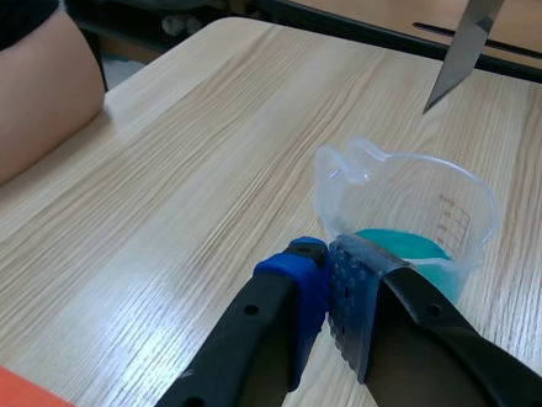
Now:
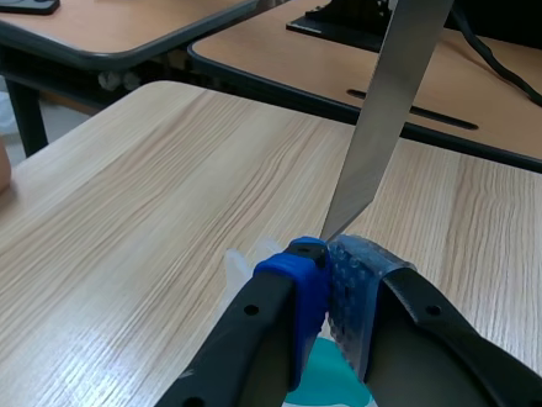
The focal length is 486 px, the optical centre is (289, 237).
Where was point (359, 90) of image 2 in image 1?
[424, 23]
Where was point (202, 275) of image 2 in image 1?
[285, 185]
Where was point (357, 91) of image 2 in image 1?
[423, 24]
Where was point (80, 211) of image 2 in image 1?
[169, 131]
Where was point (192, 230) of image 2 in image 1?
[273, 147]
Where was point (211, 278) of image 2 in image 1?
[293, 187]
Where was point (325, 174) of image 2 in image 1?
[395, 100]
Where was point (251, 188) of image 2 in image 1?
[325, 111]
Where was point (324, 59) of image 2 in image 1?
out of view
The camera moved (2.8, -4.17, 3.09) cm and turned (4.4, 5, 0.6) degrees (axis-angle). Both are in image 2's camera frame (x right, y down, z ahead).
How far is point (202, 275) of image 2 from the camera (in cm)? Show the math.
In image 1: (285, 185)
Lens distortion: small
Corrected for the turn = (285, 185) rotated by (-4.4, -5, -0.6) degrees = (242, 223)
Disparity in y = 223 - 275 = -52 px
Pixels from centre = 223 - 237 = -14 px
Depth = (focal length × move down - pixels from centre × move ahead) / disparity = (486 × (-4.17) - (-14) × 3.09) / (-52) = (-2026.62 - (-43.26)) / (-52) = -1983.36 / (-52) = 38.1 cm
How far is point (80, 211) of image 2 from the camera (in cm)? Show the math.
In image 1: (169, 131)
Lens distortion: small
Corrected for the turn = (169, 131) rotated by (-4.4, -5, -0.6) degrees = (124, 169)
Disparity in x = 124 - 80 = 44 px
Pixels from centre = 124 - 289 = -165 px
Depth = (focal length × move right - pixels from centre × move ahead) / disparity = (486 × 2.8 - (-165) × 3.09) / 44 = (1360.8 - (-509.85)) / 44 = 1870.65 / 44 = 42.5 cm
